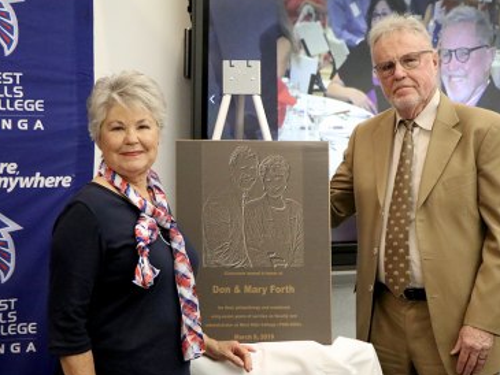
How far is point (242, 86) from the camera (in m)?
2.246
